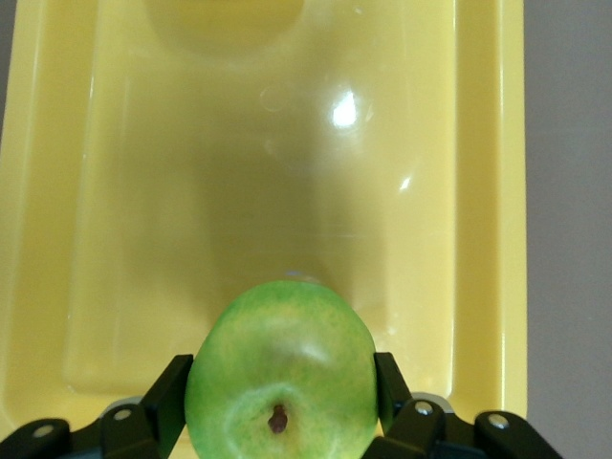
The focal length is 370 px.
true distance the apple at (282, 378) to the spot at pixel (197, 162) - 0.132 metres
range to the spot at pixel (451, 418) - 0.110 metres
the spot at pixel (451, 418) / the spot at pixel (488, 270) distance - 0.106 metres
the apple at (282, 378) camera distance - 0.126 metres
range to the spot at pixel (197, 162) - 0.207 metres
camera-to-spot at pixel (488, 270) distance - 0.196 metres
